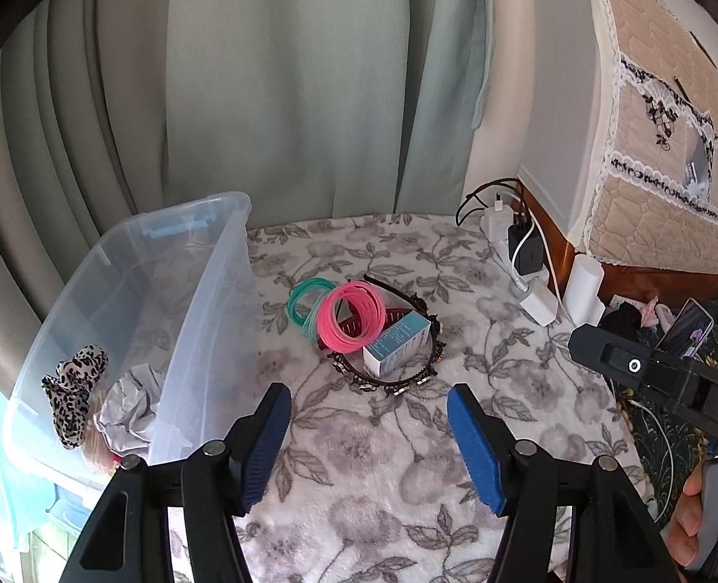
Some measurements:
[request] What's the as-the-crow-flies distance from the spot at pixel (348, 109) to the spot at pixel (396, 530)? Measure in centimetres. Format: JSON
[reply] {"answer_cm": 48.8}
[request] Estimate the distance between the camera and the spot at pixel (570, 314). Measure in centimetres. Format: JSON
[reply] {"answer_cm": 35.4}
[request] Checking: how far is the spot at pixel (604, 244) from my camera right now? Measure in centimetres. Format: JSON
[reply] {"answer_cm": 32.9}
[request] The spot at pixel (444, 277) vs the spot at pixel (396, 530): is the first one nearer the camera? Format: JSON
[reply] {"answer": false}
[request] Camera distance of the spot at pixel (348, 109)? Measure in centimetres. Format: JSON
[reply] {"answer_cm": 36.6}
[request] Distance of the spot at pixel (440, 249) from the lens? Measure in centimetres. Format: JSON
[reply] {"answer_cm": 47.1}
